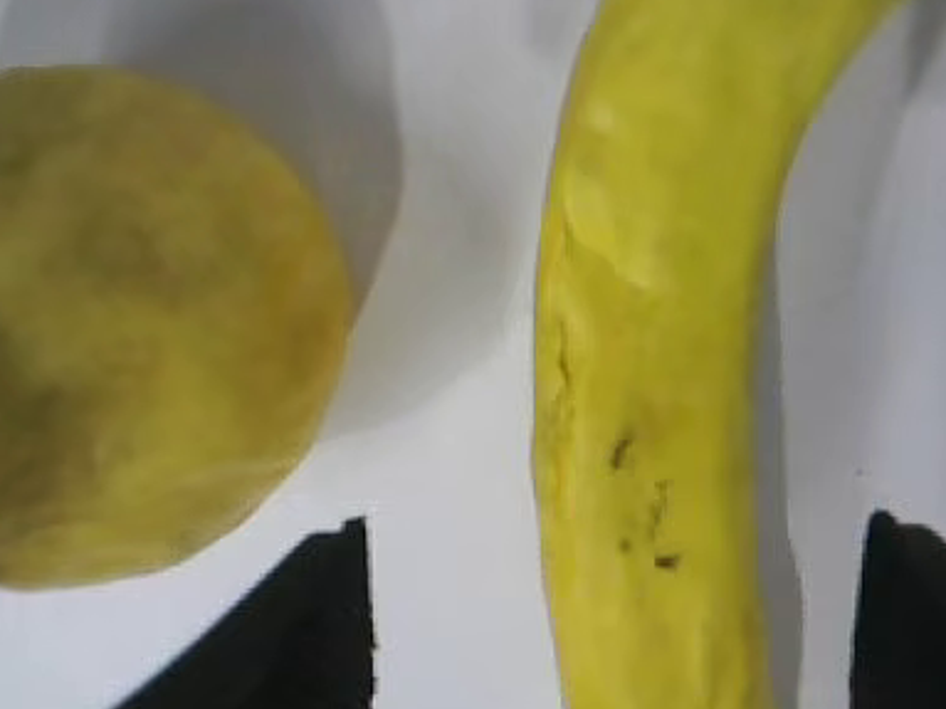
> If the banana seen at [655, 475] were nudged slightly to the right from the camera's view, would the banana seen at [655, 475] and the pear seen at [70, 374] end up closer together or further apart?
further apart
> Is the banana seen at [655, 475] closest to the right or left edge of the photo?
right
